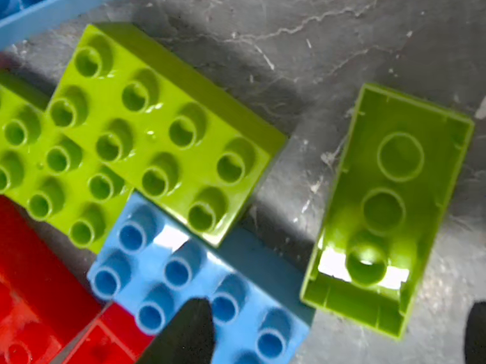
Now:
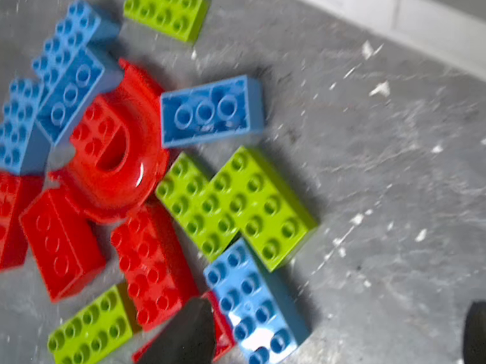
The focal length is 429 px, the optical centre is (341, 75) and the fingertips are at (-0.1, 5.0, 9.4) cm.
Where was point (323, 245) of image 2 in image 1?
[304, 169]
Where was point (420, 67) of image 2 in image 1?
out of view
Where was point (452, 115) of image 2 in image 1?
out of view
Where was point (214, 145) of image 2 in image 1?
[45, 40]
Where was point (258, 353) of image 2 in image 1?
out of view
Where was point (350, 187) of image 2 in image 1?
[334, 54]
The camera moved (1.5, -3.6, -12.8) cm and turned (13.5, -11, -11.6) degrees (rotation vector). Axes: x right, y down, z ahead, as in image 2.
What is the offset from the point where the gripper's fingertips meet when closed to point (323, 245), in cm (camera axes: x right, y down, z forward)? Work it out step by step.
In image 1: (304, 169)
Lens distortion: small, but non-square pixels can throw off triangulation
Depth ≈ 25.6 cm
Right of the camera ≈ -1.1 cm
Down from the camera ≈ 9.5 cm
From the fingertips = (right, down, depth) − fingertips = (-1.1, 9.5, 25.6) − (-0.1, 5.0, 9.4) = (-1.0, 4.5, 16.2) cm
Would the fingertips close on that exact spot? no
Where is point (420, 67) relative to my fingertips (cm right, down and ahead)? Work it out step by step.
In image 1: out of view, so can't triangulate
Depth ≈ 25.3 cm
Right of the camera = (x − centre x) × depth ÷ focal length = (420 − 341) × 25.3 ÷ 429 = 4.7 cm
Down from the camera = (y − centre y) × depth ÷ focal length = (67 − 75) × 25.3 ÷ 429 = -0.5 cm
From the fingertips = (right, down, depth) − fingertips = (4.7, -0.5, 25.3) − (-0.1, 5.0, 9.4) = (4.8, -5.5, 15.9) cm
Would the fingertips close on that exact spot? no
